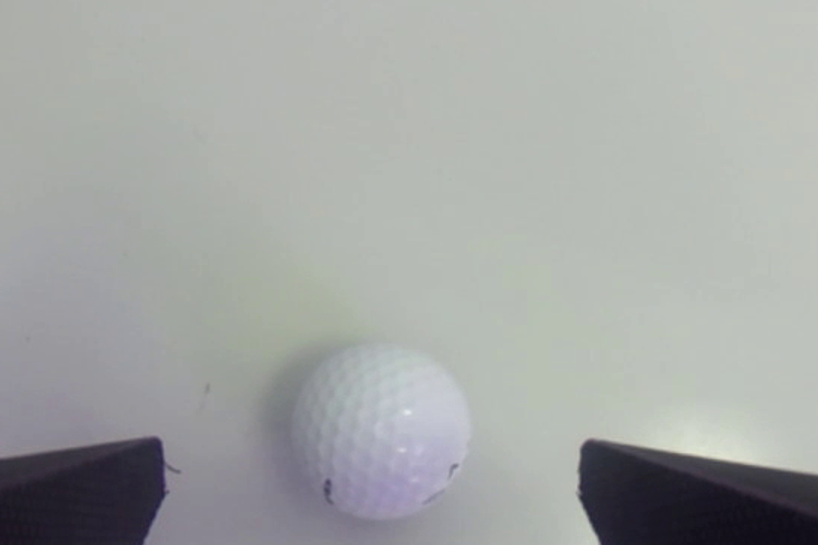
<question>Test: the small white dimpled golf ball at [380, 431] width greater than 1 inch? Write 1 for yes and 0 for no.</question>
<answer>1</answer>
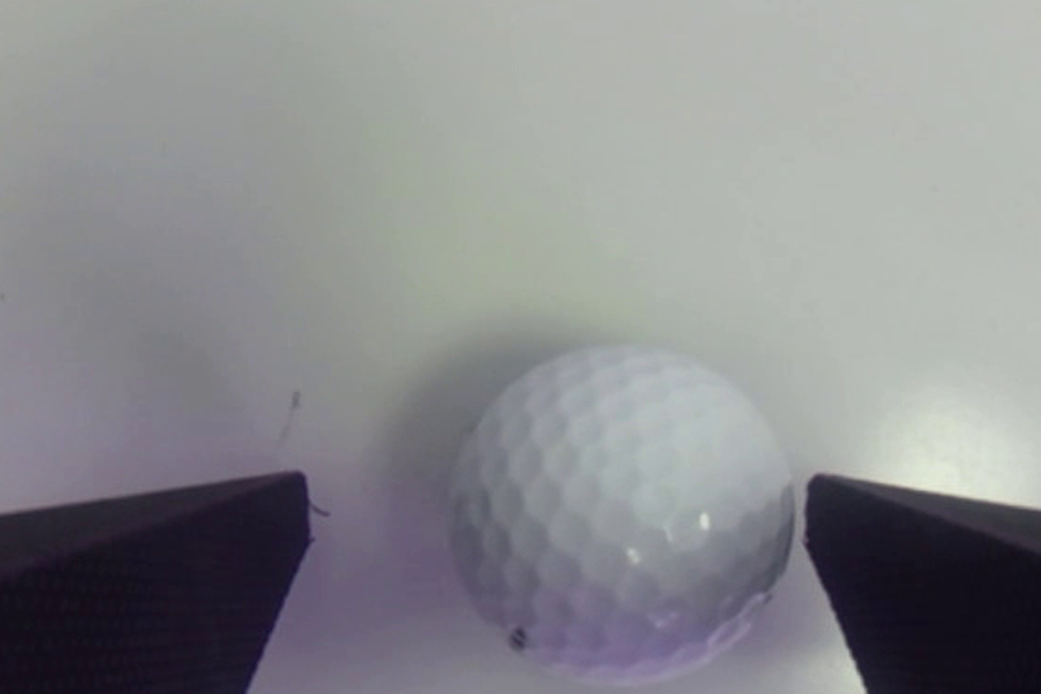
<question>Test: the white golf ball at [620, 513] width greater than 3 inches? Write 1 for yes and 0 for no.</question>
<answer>0</answer>
